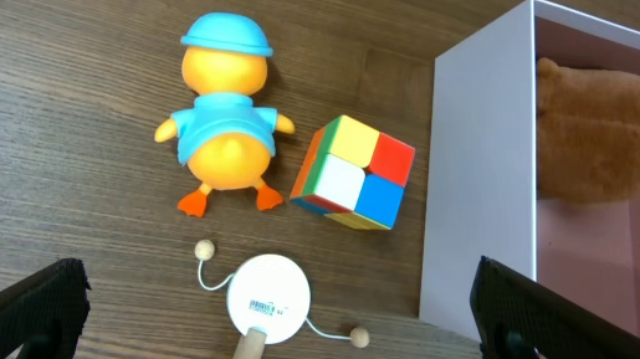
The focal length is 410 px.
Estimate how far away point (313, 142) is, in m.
0.27
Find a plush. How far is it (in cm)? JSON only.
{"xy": [608, 111], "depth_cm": 25.2}
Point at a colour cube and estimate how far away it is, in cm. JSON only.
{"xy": [351, 180], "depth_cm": 22.1}
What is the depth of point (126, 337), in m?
0.22
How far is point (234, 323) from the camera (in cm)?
22.8
